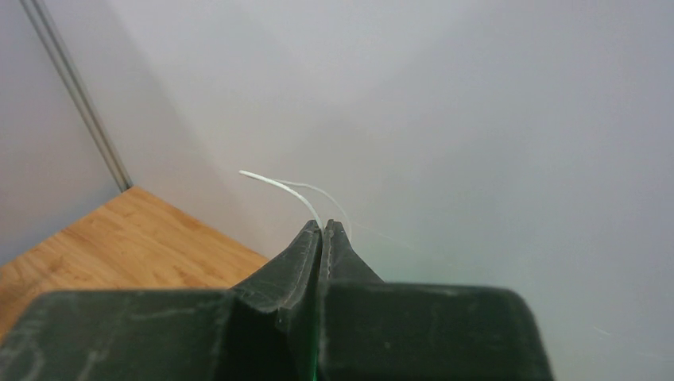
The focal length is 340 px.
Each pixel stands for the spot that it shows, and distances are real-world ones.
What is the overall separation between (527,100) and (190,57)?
492 mm

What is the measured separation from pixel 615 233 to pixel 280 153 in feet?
1.463

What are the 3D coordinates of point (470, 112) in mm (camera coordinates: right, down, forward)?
(145, -80, 358)

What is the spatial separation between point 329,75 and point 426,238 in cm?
26.2

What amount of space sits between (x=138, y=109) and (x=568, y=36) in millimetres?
769

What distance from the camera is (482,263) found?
0.460 m

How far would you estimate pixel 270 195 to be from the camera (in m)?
0.643

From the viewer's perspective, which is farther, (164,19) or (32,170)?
(32,170)

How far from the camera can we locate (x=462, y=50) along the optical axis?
1.082ft

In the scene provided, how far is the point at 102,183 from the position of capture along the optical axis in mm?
947

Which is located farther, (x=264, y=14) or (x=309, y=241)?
(x=264, y=14)

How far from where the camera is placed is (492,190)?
39.3cm

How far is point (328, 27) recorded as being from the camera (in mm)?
393

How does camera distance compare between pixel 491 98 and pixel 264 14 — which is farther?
pixel 264 14

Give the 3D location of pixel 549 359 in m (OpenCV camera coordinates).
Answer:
(0.314, 0.248, 0.490)

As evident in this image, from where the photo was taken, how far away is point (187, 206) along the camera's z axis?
34.42 inches

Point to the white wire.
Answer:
(277, 184)

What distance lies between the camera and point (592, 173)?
0.327 m
